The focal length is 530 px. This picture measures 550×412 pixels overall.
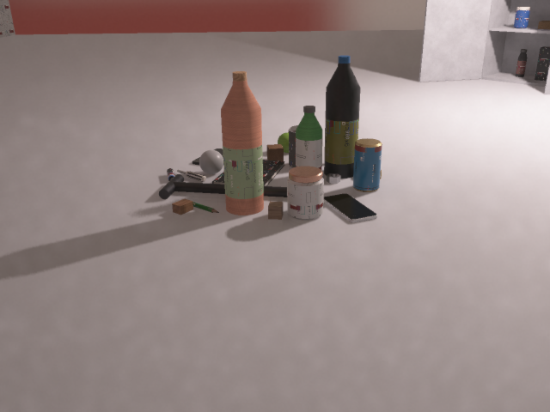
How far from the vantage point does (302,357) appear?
0.745 metres

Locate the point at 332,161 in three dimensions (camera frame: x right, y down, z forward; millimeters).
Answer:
(151, -117, 1403)

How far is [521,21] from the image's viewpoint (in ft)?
8.486

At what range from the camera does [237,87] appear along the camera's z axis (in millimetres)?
1114

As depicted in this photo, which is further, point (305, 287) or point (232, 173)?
point (232, 173)

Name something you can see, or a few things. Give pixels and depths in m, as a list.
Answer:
- bottle [242, 148]: 1.138 m
- cube [275, 152]: 1.534 m
- block [276, 210]: 1.169 m

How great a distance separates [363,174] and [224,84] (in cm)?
160.7

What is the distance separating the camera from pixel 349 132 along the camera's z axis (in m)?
1.365

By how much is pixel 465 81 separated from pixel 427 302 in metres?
2.147

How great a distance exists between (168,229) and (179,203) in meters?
0.094

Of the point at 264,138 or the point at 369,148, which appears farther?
the point at 264,138

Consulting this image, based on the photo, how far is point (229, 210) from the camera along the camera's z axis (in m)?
1.213

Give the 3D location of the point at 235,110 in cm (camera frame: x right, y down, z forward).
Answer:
(-8.4, -20.0, 111.0)

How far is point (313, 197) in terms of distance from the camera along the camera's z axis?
1.147 m

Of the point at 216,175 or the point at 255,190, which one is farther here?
the point at 216,175

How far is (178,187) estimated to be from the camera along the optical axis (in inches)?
52.14

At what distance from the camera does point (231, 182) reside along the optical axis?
3.859 ft

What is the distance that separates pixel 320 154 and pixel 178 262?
1.711ft
